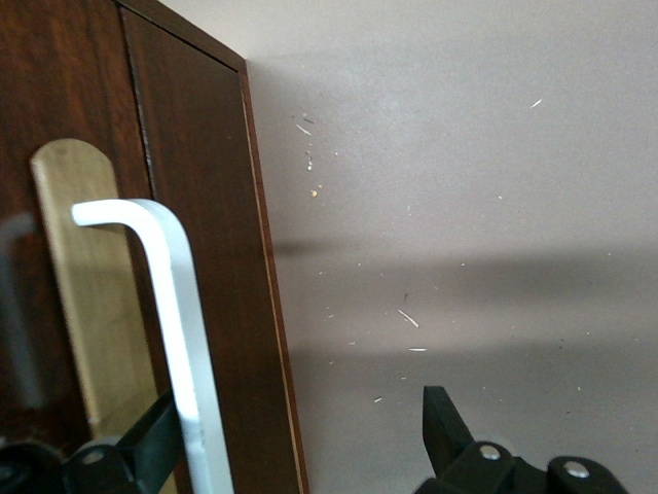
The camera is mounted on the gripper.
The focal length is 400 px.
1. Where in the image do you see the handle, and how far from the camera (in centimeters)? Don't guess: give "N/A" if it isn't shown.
(170, 309), 12.0 centimetres
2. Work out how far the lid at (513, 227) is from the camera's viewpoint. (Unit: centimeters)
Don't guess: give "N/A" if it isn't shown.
N/A
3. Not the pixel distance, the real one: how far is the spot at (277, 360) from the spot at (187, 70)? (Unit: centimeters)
18.3
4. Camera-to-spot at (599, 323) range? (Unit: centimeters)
23.8
